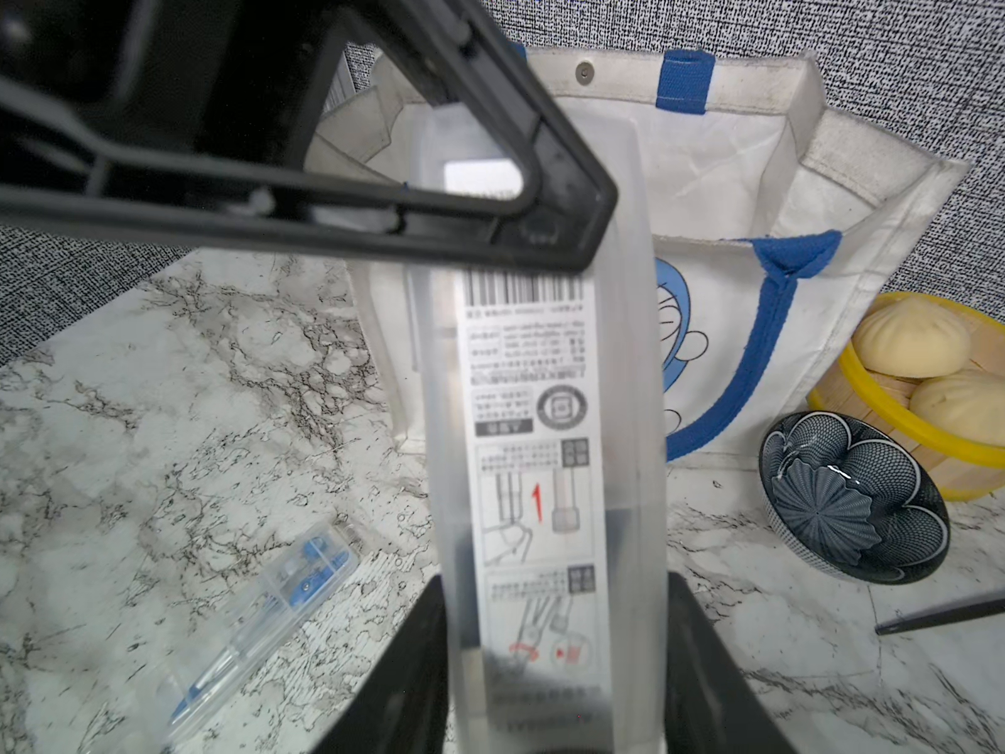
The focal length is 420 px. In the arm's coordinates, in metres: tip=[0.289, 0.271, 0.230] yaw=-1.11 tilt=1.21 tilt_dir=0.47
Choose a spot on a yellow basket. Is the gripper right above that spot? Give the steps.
Yellow basket: at (955, 450)
Going straight down, the gripper lands at: (554, 606)
Error right in the image ≈ 0.285 m
Error up in the image ≈ 0.140 m
Image right, in the arm's axes = (cos(yaw), sin(yaw)) = (cos(-1.11), sin(-1.11)) = (0.445, -0.896)
Image up, in the arm's axes = (-sin(yaw), cos(yaw)) = (0.896, 0.445)
Move = error right · image right + error up · image up = 0.285 · (0.445, -0.896) + 0.140 · (0.896, 0.445) = (0.252, -0.193) m
New position = tip + move = (0.289, 0.271) + (0.252, -0.193) = (0.541, 0.078) m
Distance to move = √(0.252² + (-0.193)²) = 0.317 m
Lined up (within 0.02 m)? 0.317 ≥ 0.02, so no
